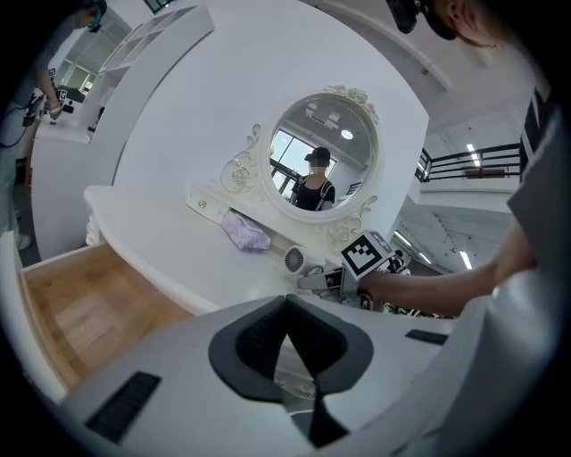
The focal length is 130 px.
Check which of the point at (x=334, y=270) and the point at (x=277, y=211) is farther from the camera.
point at (x=277, y=211)
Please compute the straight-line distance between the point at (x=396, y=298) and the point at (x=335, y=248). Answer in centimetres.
38.3
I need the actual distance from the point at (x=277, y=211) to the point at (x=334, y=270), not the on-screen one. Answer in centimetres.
36.2
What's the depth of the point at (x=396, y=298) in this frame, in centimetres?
18.1
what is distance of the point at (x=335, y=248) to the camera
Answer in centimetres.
56.2
